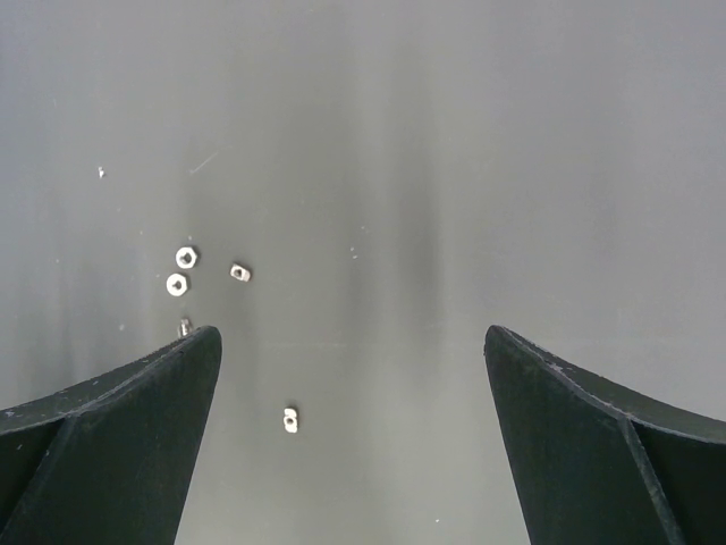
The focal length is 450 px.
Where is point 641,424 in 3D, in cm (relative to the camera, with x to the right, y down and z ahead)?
(4.6, 2.4, 7.2)

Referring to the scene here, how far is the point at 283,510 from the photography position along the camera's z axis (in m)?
0.297

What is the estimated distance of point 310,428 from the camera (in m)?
0.291

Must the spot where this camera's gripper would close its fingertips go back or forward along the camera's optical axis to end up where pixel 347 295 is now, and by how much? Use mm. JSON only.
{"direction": "forward", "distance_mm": 134}

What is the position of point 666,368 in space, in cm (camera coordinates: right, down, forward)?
(18.0, 5.5, 26.0)

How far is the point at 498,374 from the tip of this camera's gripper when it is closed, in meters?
0.048

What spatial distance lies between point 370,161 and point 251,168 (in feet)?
0.254

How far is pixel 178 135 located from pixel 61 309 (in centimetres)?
14.8

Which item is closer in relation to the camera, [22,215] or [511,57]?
[511,57]

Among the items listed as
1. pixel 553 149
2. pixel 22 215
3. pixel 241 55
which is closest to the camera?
pixel 553 149

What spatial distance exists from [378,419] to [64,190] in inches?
10.45

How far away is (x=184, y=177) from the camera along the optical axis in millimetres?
293

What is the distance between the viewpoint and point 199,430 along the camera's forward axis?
0.425 feet

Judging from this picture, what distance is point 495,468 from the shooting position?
0.909 feet

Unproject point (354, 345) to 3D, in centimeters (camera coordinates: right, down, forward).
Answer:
(-0.5, 4.4, 28.4)

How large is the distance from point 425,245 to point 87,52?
0.262 m

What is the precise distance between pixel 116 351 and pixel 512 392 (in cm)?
28.1

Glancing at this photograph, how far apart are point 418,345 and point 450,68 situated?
0.171 metres

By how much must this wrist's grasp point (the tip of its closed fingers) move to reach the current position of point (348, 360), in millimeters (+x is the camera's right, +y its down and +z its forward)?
(-5, 34, 136)

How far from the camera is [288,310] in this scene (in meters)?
0.289

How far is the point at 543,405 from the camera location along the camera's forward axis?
103mm

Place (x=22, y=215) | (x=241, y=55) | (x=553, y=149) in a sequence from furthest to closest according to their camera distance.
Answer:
(x=22, y=215) → (x=241, y=55) → (x=553, y=149)

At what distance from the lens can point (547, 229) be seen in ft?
0.870

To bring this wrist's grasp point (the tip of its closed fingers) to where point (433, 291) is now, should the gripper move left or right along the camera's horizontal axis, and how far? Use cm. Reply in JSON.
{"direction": "right", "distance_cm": 4.8}

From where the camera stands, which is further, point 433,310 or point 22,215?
point 22,215

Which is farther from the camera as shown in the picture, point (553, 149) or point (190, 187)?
point (190, 187)

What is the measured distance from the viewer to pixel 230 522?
0.991 feet
